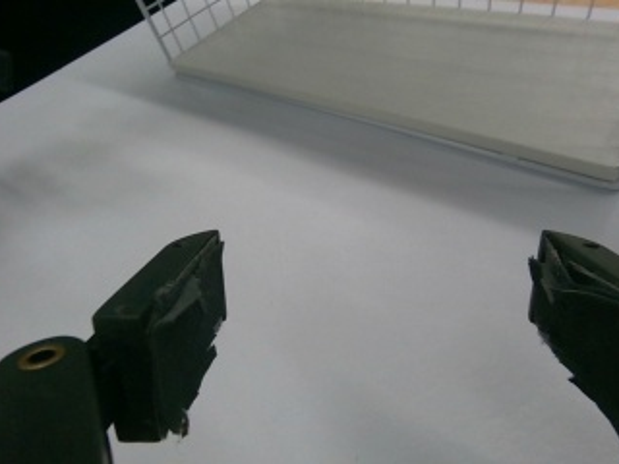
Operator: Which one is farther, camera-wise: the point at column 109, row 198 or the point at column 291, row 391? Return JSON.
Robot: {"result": "point at column 109, row 198"}
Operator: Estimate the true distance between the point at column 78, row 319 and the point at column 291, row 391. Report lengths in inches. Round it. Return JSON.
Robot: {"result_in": 5}
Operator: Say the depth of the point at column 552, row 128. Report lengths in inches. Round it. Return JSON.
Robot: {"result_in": 9}
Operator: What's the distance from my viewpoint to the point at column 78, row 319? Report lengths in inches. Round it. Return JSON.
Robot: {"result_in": 10}
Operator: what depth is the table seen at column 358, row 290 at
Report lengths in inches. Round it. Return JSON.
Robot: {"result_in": 8}
